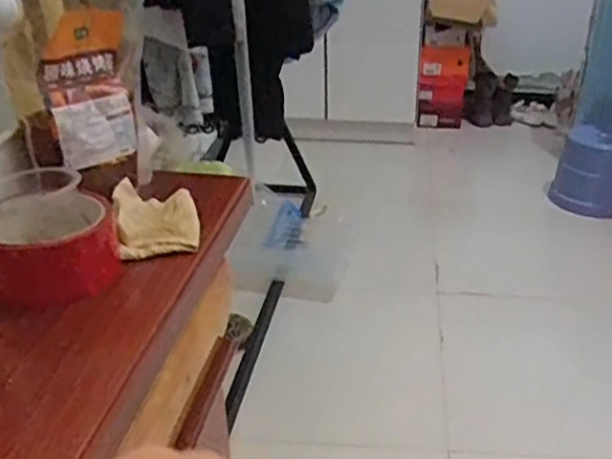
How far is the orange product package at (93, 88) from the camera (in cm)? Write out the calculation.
Edges: (78, 7), (94, 167)
Real size ≈ 12.5 cm
Size in the image = √((94 − 78)² + (167 − 7)²) = 161 px
Focal length ≈ 660 px
Depth = focal length × real size ÷ size in the image = 660 × 12.5 ÷ 161 = 51.2 cm
